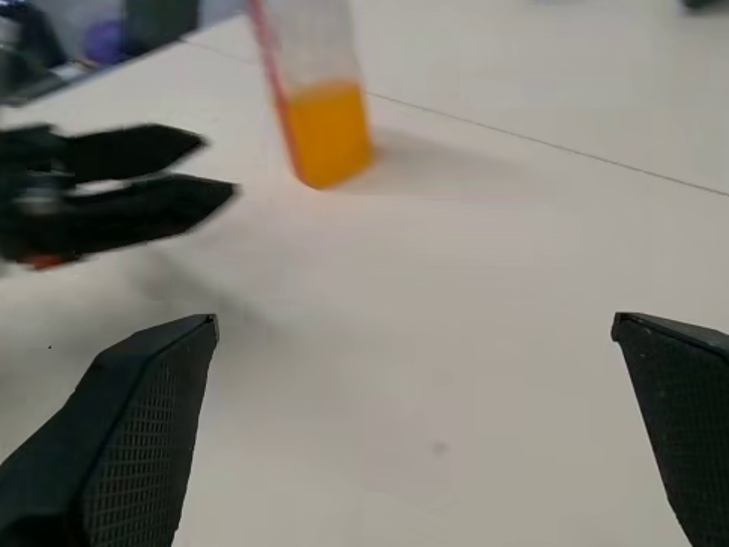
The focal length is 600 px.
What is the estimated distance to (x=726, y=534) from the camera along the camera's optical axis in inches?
2.83

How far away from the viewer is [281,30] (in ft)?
1.115

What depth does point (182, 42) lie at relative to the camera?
2.435 ft

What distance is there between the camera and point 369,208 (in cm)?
37.9

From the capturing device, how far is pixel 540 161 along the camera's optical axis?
1.257 ft

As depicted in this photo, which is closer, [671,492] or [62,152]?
[671,492]

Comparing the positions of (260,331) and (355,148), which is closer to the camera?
(260,331)

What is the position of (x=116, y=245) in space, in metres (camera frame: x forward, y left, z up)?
(0.271, 0.115, 0.013)

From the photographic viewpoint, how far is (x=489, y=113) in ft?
1.459

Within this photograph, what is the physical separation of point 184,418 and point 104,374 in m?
0.015

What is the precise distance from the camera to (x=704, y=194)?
0.328 m

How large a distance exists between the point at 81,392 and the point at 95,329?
0.960ft

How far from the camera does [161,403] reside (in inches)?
2.98

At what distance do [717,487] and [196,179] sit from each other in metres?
0.247

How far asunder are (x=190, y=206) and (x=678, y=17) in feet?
1.575

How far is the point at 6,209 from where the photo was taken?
0.247 metres

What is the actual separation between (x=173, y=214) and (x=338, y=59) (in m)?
0.161

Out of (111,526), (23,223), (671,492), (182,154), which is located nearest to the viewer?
(111,526)

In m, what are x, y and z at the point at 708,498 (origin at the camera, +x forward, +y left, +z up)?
(0.076, -0.045, -0.029)

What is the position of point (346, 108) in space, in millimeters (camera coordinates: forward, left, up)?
(386, 11, 107)

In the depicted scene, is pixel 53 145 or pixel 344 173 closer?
pixel 53 145

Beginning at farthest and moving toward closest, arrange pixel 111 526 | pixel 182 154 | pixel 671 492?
1. pixel 182 154
2. pixel 671 492
3. pixel 111 526

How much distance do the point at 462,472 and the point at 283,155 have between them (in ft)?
0.969
